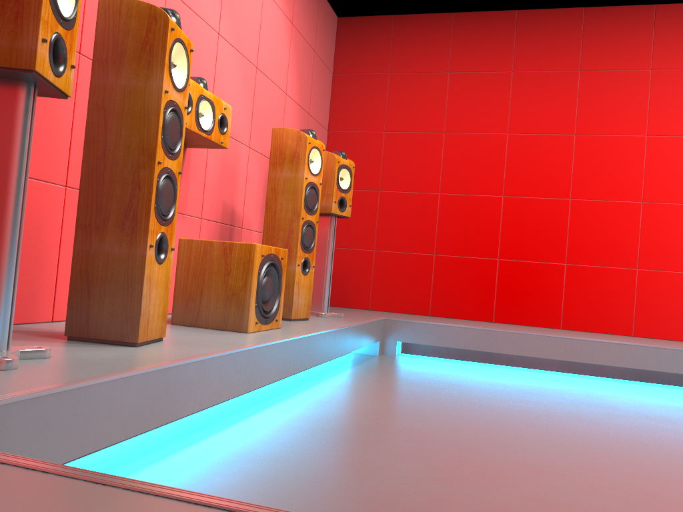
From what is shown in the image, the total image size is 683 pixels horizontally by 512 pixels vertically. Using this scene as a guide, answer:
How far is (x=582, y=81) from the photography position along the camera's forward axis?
4556 millimetres

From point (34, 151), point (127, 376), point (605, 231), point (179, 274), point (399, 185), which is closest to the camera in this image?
point (127, 376)

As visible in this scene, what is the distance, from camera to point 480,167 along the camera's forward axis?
4.73 meters

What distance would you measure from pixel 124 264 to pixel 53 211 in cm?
59

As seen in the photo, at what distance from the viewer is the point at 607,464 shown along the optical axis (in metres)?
1.82

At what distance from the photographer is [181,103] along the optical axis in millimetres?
1903

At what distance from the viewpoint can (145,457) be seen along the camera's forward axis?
59.9 inches

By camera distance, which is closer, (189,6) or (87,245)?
(87,245)

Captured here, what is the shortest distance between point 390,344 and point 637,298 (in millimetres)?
1899

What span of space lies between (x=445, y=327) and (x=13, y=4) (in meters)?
3.19

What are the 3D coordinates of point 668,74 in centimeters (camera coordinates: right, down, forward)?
(243, -135, 440)

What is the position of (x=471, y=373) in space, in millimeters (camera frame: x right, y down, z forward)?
(780, 700, 3539)

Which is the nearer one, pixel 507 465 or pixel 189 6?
pixel 507 465

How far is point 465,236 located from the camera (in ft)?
15.5

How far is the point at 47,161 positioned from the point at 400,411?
160 centimetres

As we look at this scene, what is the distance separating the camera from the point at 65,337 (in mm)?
1816

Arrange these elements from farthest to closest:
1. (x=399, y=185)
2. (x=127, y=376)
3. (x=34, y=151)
(x=399, y=185), (x=34, y=151), (x=127, y=376)

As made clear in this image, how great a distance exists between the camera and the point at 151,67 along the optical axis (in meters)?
1.76

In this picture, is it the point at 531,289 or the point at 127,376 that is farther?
the point at 531,289

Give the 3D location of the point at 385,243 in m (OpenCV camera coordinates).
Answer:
(0.36, -0.10, 4.90)

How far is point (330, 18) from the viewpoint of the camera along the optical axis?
4.95m

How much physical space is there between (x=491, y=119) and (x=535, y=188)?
66cm

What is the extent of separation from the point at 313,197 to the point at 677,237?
2.83 meters
